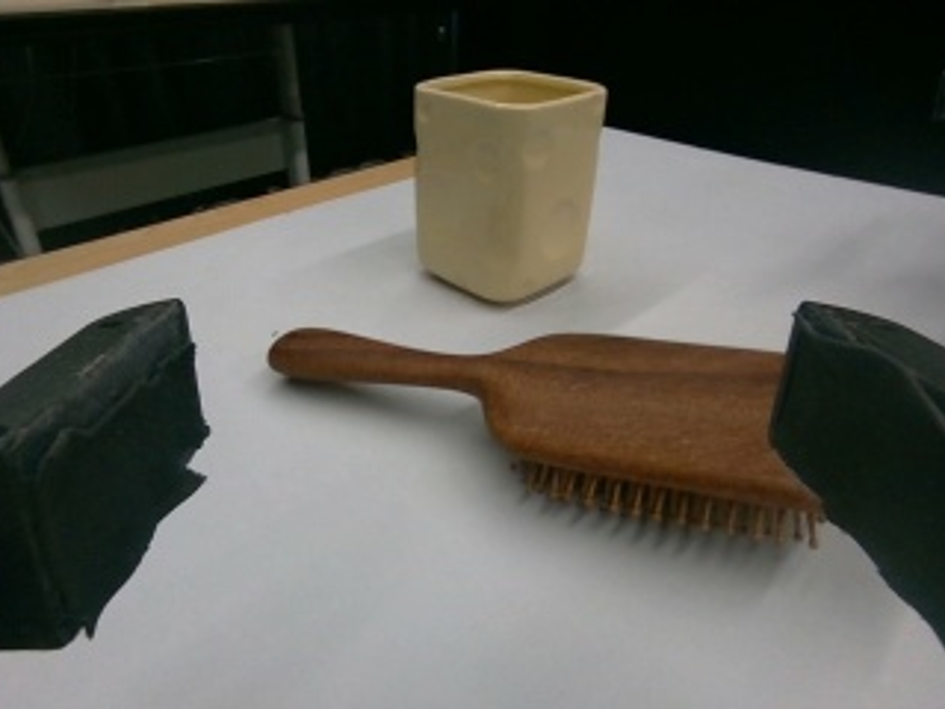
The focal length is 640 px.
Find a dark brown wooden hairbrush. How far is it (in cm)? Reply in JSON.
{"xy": [627, 418], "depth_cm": 21.7}
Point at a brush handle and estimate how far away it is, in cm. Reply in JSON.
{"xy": [323, 355], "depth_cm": 28.0}
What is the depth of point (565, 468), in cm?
22.1
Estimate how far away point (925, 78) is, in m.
0.583
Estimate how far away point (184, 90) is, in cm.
173.2
